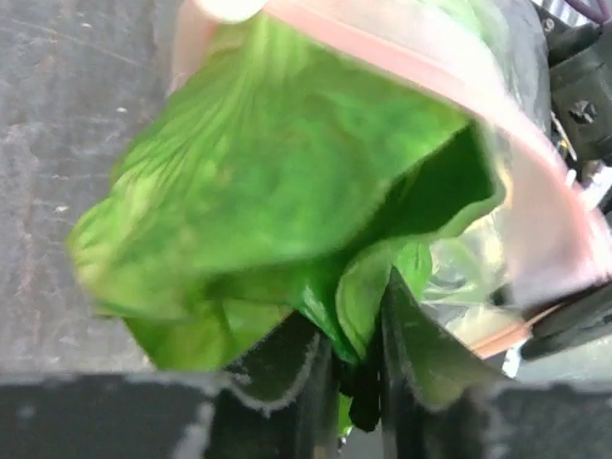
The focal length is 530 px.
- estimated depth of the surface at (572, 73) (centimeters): 29.3
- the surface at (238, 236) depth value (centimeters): 10.3
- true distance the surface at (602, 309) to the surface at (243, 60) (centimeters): 7.8
